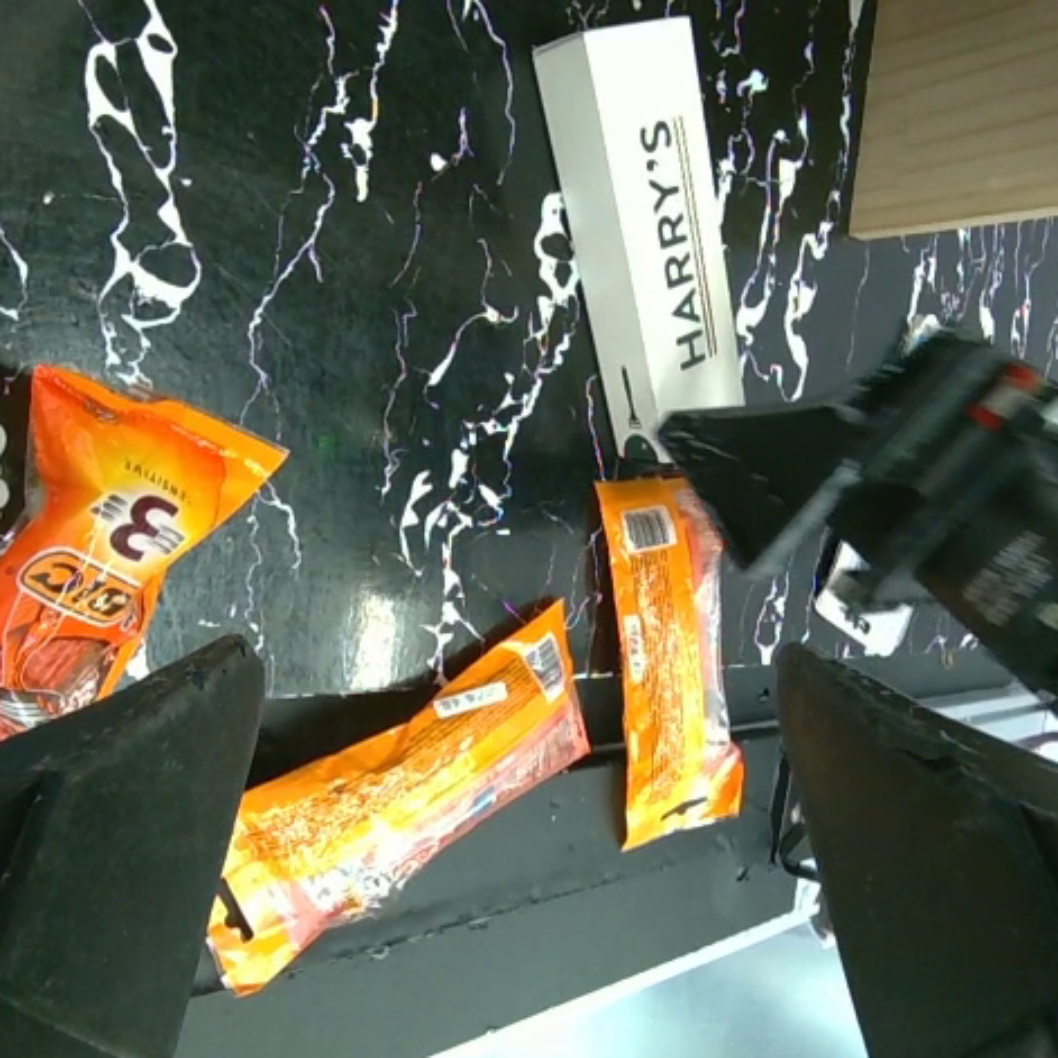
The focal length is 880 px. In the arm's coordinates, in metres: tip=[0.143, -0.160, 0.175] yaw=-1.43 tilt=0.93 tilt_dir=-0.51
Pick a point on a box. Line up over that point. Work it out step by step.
Box: pixel (618, 88)
Spot straight below the gripper: (215, 538)
Gap right in the picture: about 0.149 m
Gap up in the picture: about 0.156 m
Picture right, in the arm's axes = (cos(yaw), sin(yaw)) = (cos(-1.43), sin(-1.43)) = (0.140, -0.990)
Picture up, in the arm's axes = (-sin(yaw), cos(yaw)) = (0.990, 0.140)
Move = gap right * picture right + gap up * picture up = 0.149 * (0.140, -0.990) + 0.156 * (0.990, 0.140) = (0.175, -0.126) m
Goal = tip + move = (0.143, -0.160) + (0.175, -0.126) = (0.318, -0.286) m
Distance to move = sqrt(0.175^2 + (-0.126)^2) = 0.216 m
Lined up before moving (within 0.02 m)? 0.216 >= 0.02, so no
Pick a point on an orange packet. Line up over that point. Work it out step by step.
Orange packet: pixel (331, 836)
Spot straight below the gripper: (215, 538)
Gap right in the picture: about 0.035 m
Gap up in the picture: about -0.109 m
Picture right, in the arm's axes = (cos(yaw), sin(yaw)) = (cos(-1.43), sin(-1.43)) = (0.140, -0.990)
Picture up, in the arm's axes = (-sin(yaw), cos(yaw)) = (0.990, 0.140)
Move = gap right * picture right + gap up * picture up = 0.035 * (0.140, -0.990) + (-0.109) * (0.990, 0.140) = (-0.103, -0.050) m
Goal = tip + move = (0.143, -0.160) + (-0.103, -0.050) = (0.040, -0.210) m
Distance to move = sqrt((-0.103)^2 + (-0.050)^2) = 0.114 m
Lined up before moving (within 0.02 m)? 0.114 >= 0.02, so no
